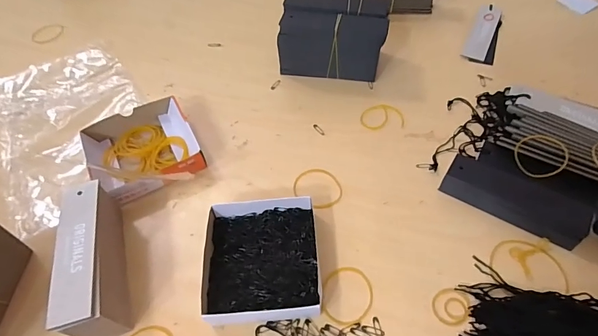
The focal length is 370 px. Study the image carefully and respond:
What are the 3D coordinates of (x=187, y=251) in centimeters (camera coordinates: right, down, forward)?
(-10.5, 7.9, 35.8)

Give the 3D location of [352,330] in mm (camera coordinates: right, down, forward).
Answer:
(44, 134, 303)

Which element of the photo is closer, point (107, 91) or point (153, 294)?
point (153, 294)

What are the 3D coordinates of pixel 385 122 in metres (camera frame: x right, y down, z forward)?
(0.103, -0.054, 0.438)

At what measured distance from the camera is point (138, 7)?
2.006 ft

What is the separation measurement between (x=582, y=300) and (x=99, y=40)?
2.146 ft

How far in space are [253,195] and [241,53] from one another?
242 millimetres

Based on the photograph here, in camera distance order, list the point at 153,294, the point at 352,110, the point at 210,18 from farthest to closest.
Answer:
the point at 210,18
the point at 352,110
the point at 153,294

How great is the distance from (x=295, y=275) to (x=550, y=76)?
40.7cm

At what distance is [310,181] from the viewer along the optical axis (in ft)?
1.293

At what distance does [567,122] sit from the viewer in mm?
386

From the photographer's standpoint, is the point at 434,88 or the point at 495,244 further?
the point at 434,88

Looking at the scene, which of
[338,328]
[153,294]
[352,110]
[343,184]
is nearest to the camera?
[338,328]

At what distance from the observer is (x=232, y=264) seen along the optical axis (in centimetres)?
33.7

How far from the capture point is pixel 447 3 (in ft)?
1.884

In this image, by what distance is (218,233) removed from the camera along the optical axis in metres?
0.356

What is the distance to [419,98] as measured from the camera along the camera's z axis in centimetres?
45.9

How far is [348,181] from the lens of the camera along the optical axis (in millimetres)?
392

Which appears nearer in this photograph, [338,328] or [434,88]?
[338,328]

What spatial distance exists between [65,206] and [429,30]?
19.76 inches

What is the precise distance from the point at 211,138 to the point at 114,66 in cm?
20.0

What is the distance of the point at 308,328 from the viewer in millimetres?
307

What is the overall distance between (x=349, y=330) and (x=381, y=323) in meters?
0.027
